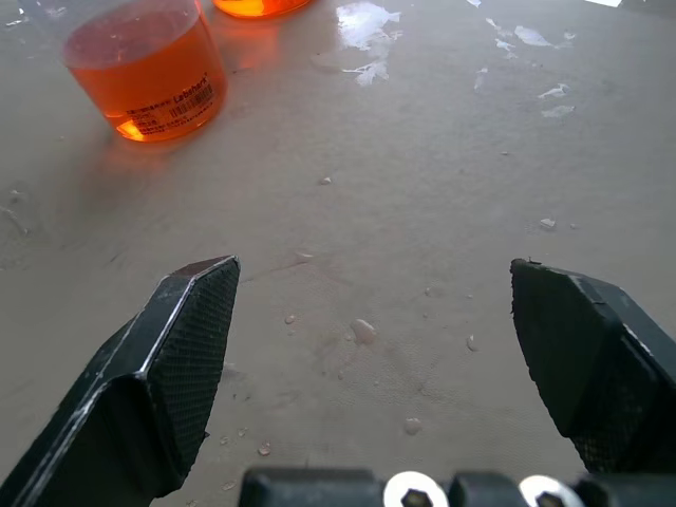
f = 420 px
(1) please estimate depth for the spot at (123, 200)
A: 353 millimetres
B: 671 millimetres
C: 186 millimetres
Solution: C: 186 millimetres
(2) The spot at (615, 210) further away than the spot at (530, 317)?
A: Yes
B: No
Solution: A: Yes
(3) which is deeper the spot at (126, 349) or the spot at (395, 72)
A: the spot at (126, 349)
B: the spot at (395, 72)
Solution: B: the spot at (395, 72)
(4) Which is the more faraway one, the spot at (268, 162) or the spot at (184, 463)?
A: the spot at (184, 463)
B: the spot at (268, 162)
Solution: B: the spot at (268, 162)
